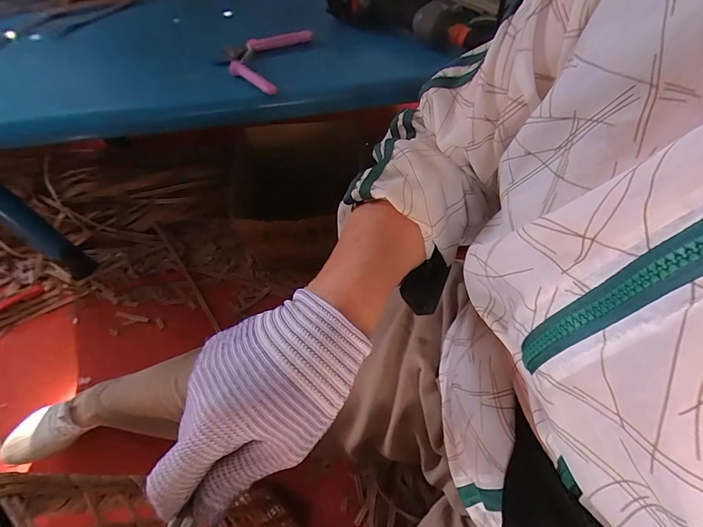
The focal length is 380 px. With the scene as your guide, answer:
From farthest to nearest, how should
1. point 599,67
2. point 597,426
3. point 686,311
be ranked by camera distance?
1. point 599,67
2. point 597,426
3. point 686,311

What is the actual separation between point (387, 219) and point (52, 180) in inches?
45.31

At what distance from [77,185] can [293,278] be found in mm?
663

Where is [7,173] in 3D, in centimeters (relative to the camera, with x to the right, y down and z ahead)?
(-98.5, -25.9, 108.8)

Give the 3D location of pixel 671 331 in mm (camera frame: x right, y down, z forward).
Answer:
(115, 25, 136)

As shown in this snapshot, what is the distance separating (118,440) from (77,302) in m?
0.370

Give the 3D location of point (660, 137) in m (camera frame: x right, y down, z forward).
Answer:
(0.143, -0.058, 0.175)

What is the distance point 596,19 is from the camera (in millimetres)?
191

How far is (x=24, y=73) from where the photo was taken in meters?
0.669

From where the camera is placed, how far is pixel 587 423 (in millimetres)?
170

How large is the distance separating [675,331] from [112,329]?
104.9 centimetres

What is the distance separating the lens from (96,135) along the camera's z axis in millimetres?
552

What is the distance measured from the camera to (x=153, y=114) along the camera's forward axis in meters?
0.532

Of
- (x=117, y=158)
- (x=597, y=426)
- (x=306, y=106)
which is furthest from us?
(x=117, y=158)

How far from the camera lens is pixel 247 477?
20.2 centimetres

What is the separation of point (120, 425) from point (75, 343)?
12.12 inches

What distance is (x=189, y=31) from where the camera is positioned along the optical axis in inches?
25.45

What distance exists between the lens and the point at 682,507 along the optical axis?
135mm

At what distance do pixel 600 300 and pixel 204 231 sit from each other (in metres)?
0.981

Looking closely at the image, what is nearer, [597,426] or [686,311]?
[686,311]

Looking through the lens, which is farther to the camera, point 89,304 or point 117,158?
point 117,158

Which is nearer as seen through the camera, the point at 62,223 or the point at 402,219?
the point at 402,219

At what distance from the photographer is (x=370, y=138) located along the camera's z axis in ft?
3.482
